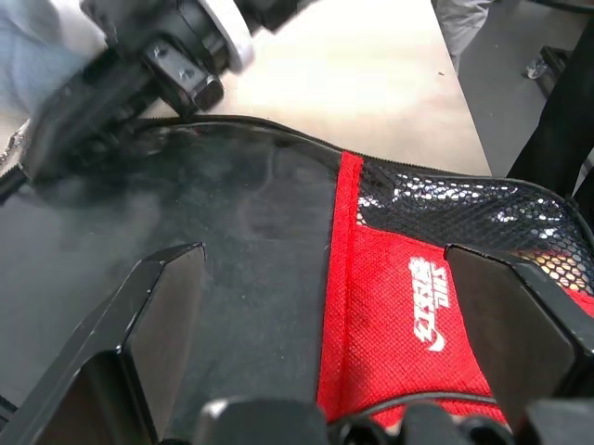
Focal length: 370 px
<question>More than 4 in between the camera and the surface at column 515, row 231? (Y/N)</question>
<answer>Y</answer>
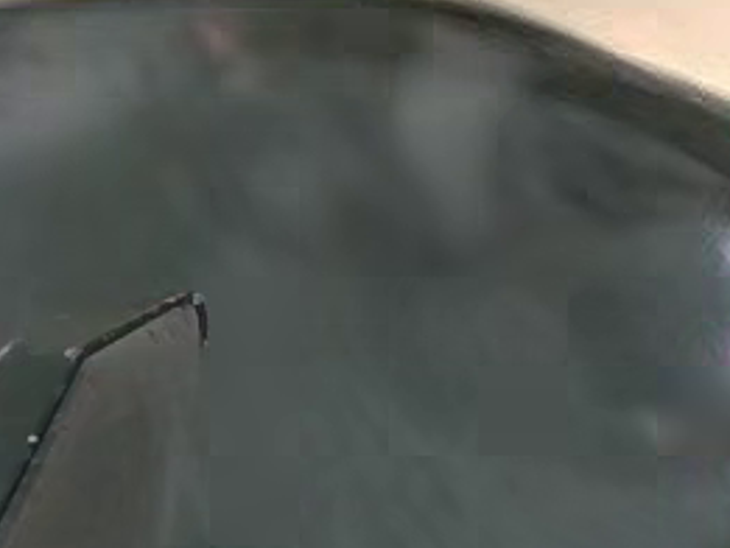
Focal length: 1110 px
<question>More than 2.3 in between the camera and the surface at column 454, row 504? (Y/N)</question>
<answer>Y</answer>
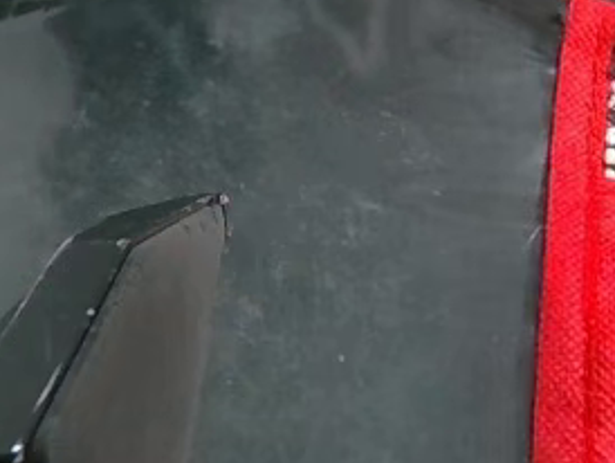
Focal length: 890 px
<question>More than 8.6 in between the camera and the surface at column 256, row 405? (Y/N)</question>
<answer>N</answer>
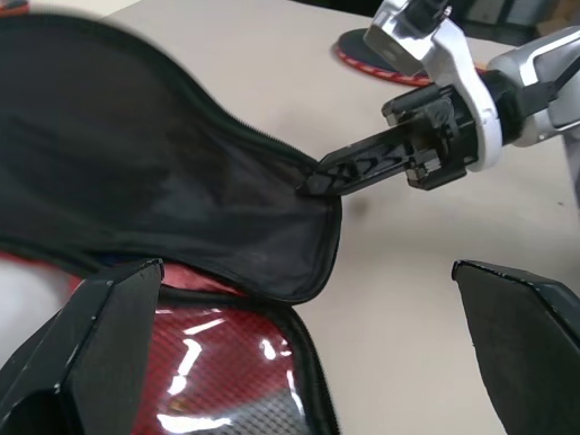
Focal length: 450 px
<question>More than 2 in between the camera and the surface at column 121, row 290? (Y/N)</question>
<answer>Y</answer>
